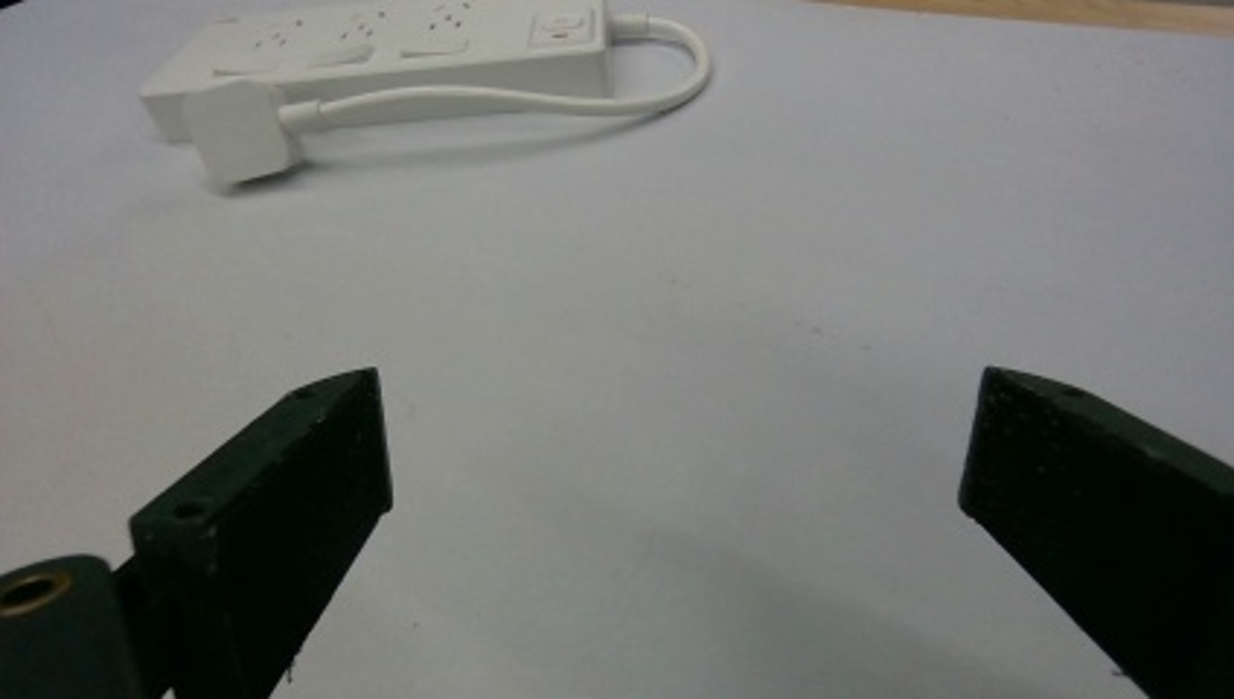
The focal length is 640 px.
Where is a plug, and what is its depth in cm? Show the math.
Position in the image: (245, 144)
Opposite edges: (195, 145), (279, 119)
Span in the image = sqrt((279 - 195)^2 + (145 - 119)^2) = 88 px
True span ≈ 3.7 cm
Distance = focal length * true span / span in the image = 640 * 3.7 / 88 = 26.9 cm
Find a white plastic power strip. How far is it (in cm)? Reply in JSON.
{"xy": [470, 48], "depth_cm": 27.9}
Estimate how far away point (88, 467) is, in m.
0.174
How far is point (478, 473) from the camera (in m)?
0.161
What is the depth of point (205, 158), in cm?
25.5
